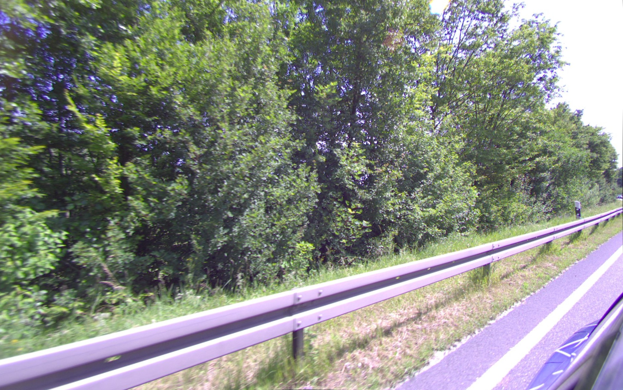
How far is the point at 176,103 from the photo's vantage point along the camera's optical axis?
4.90 metres

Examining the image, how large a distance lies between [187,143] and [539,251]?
8215mm

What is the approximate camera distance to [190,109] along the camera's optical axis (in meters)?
5.38

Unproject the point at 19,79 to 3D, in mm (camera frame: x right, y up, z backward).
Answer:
(-3980, 1489, -4457)

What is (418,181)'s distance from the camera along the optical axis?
9703mm

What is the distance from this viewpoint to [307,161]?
7.71 meters

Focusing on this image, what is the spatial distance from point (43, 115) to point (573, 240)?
13459 mm

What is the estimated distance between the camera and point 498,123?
53.0 feet

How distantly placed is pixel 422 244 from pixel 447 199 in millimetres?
1625

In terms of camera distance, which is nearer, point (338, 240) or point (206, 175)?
point (206, 175)

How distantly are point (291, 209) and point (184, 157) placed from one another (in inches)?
88.0

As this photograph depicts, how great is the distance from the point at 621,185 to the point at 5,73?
6943 centimetres

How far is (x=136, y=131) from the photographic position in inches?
193

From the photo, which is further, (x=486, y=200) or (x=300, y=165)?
(x=486, y=200)

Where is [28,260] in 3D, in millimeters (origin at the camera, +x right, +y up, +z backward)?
(-3960, -940, -4569)

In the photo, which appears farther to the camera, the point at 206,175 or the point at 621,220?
the point at 621,220

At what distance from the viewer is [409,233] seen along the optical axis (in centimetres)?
871

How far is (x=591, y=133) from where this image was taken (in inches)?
1242

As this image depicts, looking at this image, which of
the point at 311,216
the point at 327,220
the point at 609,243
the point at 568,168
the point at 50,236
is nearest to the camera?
the point at 50,236

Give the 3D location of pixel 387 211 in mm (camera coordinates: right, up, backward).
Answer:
(2172, -537, -8763)

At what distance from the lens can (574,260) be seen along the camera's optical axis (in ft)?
23.4

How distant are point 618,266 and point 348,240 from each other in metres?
5.70

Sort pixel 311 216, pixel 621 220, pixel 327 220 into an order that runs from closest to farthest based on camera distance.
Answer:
pixel 327 220 < pixel 311 216 < pixel 621 220
